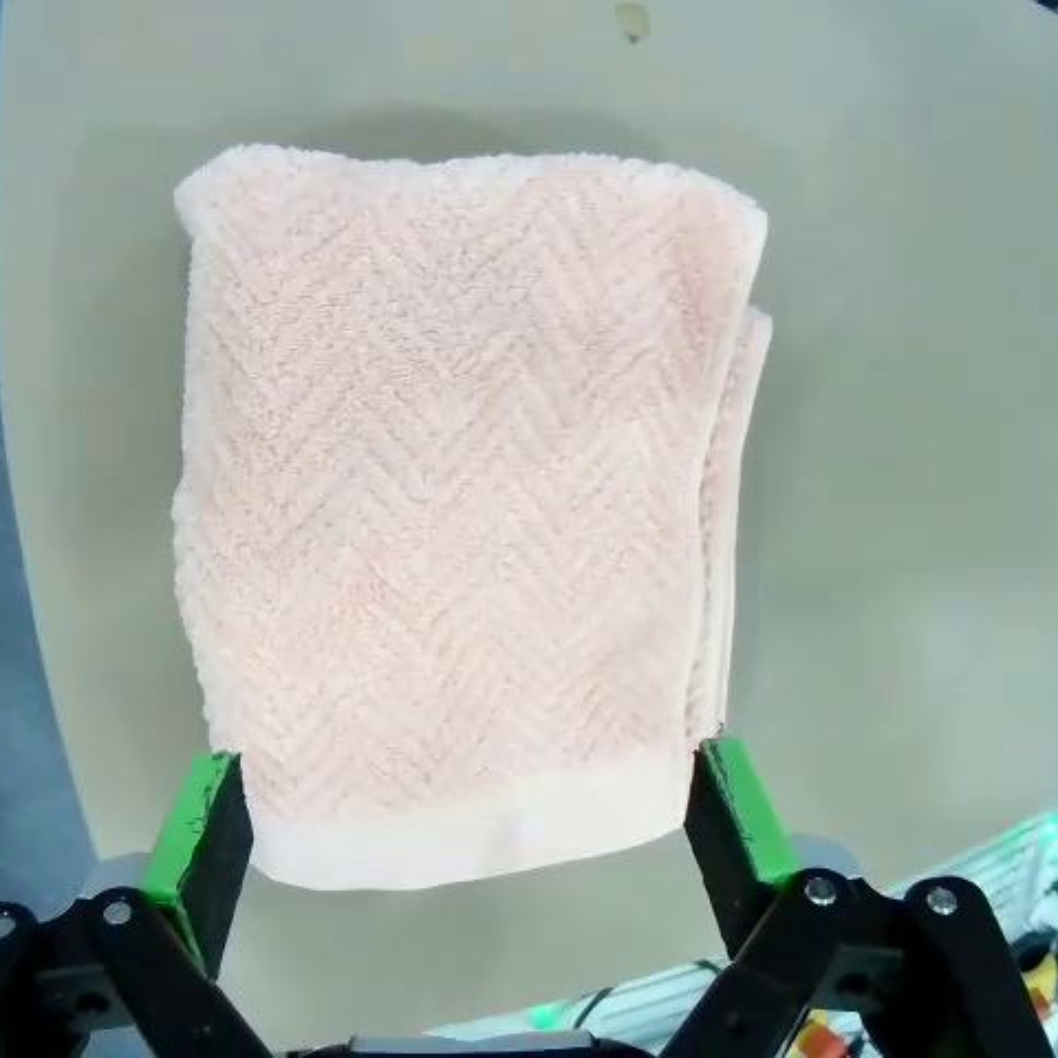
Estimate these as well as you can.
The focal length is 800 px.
[INFO] true width of the towel: 190 mm.
[INFO] est. distance the towel at (463, 497) to the counter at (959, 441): 306 mm.
[INFO] the counter distance from viewpoint: 383 mm.
[INFO] the towel observed depth: 249 mm.
